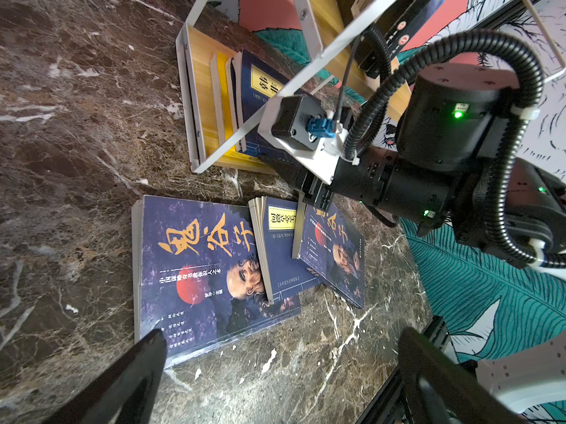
<question>After a quarter turn to the right, which edge would the navy labelled book at pixel [198, 281] be closer to, the bottom or top?</question>
<answer>Top.</answer>
<question>Seen from the wrist camera, should the robot steer its gripper right or left to approach the navy labelled book at pixel [198, 281]?</question>
<answer>Left.</answer>
